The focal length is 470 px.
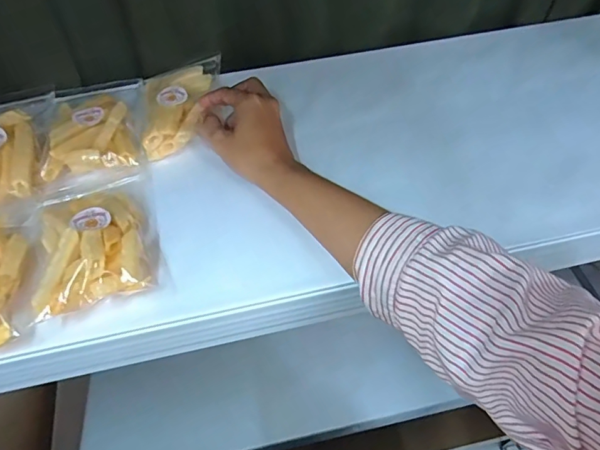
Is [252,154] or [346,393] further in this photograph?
[346,393]

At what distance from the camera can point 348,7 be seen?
0.513 m

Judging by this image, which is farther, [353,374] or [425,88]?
[353,374]

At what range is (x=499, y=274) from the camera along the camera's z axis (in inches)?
11.05

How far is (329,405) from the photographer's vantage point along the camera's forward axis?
2.495ft

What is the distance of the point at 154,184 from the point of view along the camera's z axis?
429mm

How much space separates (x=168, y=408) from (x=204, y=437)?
0.076 meters

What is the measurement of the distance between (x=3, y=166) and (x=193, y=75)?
7.90 inches

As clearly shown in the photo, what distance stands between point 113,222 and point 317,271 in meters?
0.165

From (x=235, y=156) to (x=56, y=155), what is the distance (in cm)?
16.0

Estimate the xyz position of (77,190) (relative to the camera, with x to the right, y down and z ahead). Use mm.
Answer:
(-206, -32, 430)

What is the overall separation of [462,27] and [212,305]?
0.433 meters

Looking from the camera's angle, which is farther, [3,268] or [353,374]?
[353,374]

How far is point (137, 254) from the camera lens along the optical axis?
34.8 centimetres

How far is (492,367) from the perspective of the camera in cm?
27.4

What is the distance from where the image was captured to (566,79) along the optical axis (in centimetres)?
49.7

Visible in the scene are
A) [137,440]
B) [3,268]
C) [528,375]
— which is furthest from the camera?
[137,440]

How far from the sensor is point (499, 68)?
0.505 m

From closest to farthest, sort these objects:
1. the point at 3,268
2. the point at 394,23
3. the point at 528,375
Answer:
1. the point at 528,375
2. the point at 3,268
3. the point at 394,23

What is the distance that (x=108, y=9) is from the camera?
46.4 centimetres

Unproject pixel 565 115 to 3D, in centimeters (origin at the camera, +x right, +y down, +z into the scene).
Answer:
(26.8, -11.0, 47.0)

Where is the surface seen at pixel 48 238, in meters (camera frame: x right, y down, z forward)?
(-0.200, 0.011, 0.370)

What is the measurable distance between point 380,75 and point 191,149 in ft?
0.762
